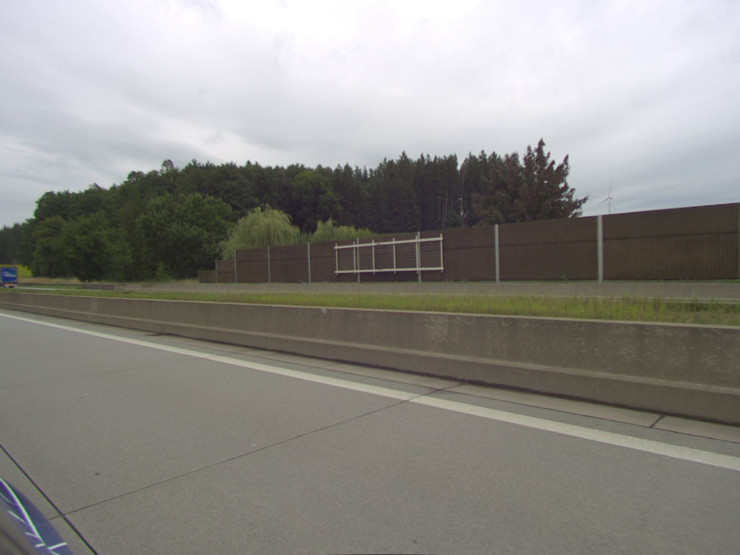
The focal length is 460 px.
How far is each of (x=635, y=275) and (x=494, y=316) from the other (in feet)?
65.5

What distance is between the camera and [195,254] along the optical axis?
216 feet

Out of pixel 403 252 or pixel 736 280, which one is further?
pixel 403 252

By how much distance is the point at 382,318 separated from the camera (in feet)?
26.1

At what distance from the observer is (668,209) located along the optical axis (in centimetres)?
2165

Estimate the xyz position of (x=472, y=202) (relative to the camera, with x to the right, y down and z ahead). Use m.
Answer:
(7.40, -5.24, 32.78)

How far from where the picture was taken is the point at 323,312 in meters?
9.00

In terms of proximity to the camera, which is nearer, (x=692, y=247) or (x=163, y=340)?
(x=163, y=340)

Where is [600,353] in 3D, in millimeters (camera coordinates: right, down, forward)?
(2814, 905, 5541)

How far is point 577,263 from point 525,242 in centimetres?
316

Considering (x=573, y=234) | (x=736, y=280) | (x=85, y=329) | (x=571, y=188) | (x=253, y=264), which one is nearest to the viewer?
(x=85, y=329)

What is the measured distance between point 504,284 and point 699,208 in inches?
385

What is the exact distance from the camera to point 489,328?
259 inches

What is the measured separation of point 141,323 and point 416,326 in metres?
10.8

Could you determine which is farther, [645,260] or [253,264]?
[253,264]

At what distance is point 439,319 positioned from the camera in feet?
23.5

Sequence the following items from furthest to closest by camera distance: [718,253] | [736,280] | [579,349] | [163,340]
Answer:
[718,253], [736,280], [163,340], [579,349]

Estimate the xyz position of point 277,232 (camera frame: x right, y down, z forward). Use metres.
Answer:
(-12.04, -5.70, 60.42)

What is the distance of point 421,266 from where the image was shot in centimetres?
3183

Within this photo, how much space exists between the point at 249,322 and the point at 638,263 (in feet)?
66.1

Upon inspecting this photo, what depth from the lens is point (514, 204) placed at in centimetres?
3057

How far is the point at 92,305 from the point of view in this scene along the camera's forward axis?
18.2 m

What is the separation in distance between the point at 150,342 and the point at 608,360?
10.4 m
